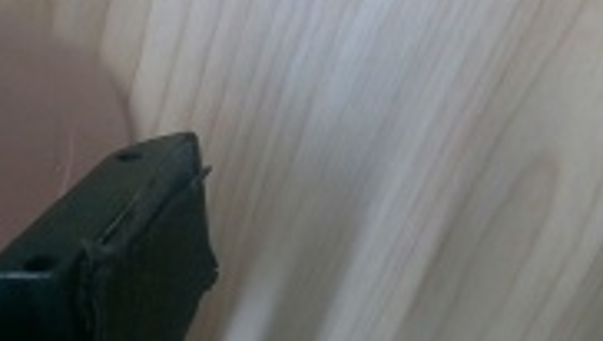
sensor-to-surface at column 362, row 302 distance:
6 inches
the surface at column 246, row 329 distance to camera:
6 inches
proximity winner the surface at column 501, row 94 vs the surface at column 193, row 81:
the surface at column 501, row 94
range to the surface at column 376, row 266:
6 inches
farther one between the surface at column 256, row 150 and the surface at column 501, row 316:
the surface at column 256, row 150
